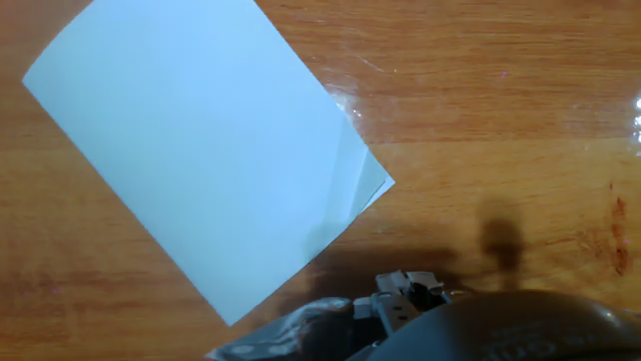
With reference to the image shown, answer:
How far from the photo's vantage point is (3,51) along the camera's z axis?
0.760ft
